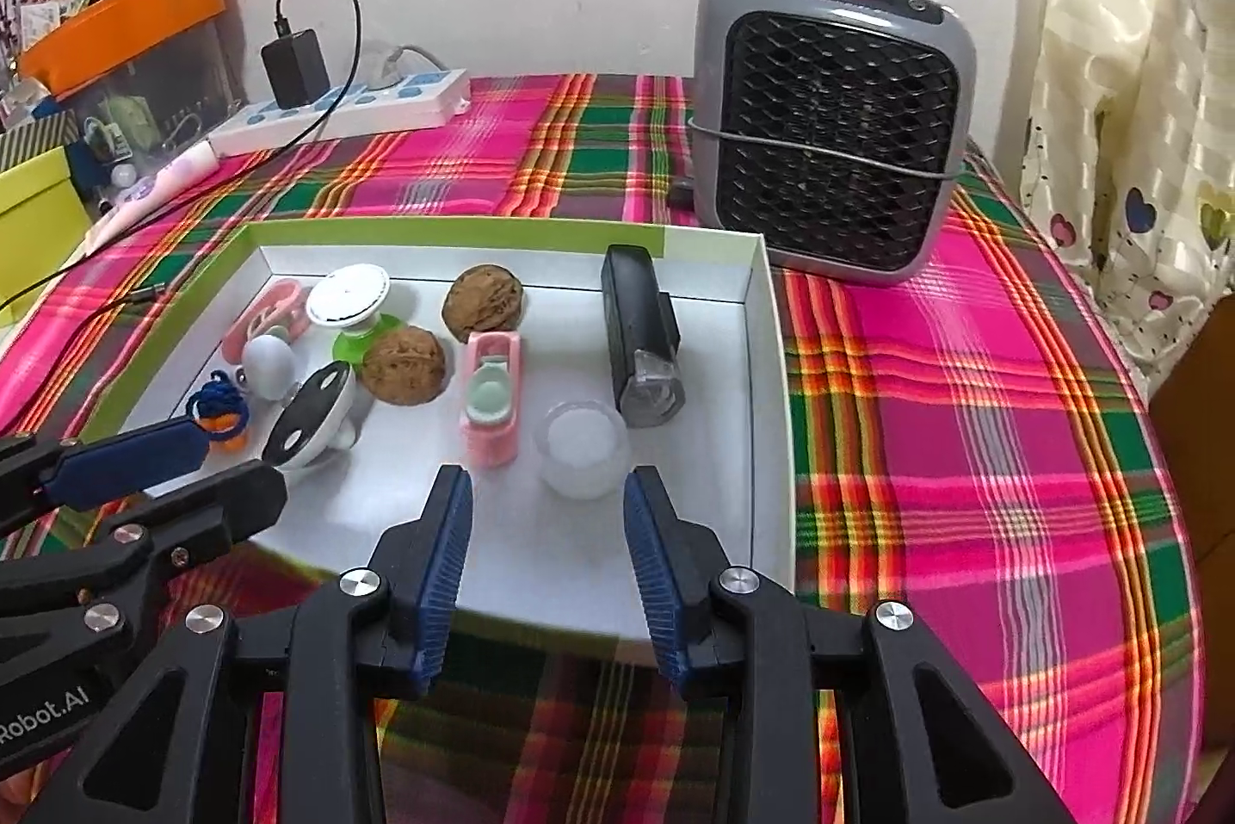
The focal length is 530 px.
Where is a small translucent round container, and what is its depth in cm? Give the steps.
Location: (582, 440)
Edge pixels: (575, 402), (591, 500)
Apparent size = √((591 − 575)² + (500 − 402)²) = 99 px
Real size ≈ 3.1 cm
Distance from the camera = focal length × real size ÷ apparent size = 530 × 3.1 ÷ 99 = 16.6 cm
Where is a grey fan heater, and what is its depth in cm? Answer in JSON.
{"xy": [836, 83], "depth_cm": 15.3}
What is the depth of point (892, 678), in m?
0.051
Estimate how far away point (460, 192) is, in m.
0.294
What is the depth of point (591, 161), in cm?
31.1
